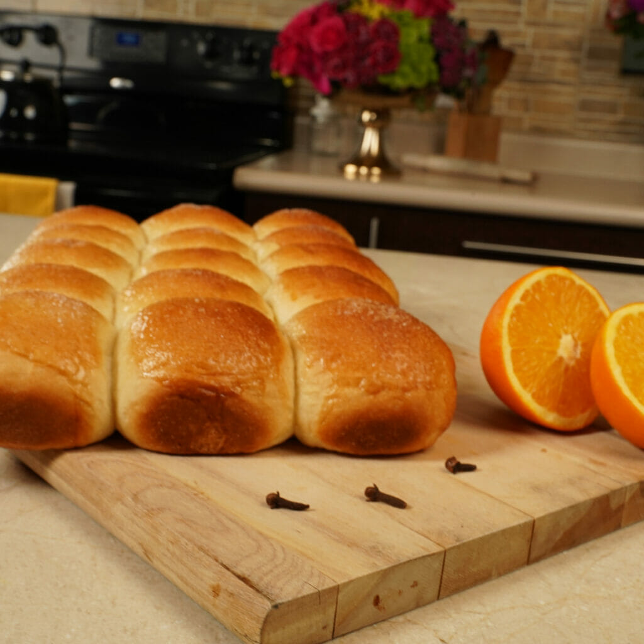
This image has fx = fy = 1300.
What depth does the camera see the oven control panel at (feet)? Approximately 9.5ft
Estimate how far from the lens the gold pedestal vase is. In feet, please. Approximately 8.7ft
So how far away from us is the knife block in this picture (feet)? Approximately 9.0ft
